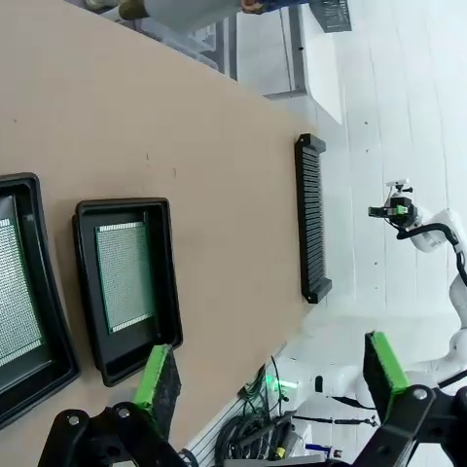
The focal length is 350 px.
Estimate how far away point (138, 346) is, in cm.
39.3
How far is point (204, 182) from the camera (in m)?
0.54
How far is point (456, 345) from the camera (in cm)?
83.4
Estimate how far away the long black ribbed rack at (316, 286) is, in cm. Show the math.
Actual size ≈ 47.2 cm
Edges: (309, 134), (316, 302)
Size in pixels = √((316 − 309)² + (302 − 134)²) = 168 px
Distance = focal length × actual size ÷ size in pixels = 350 × 47.2 ÷ 168 = 98.3 cm
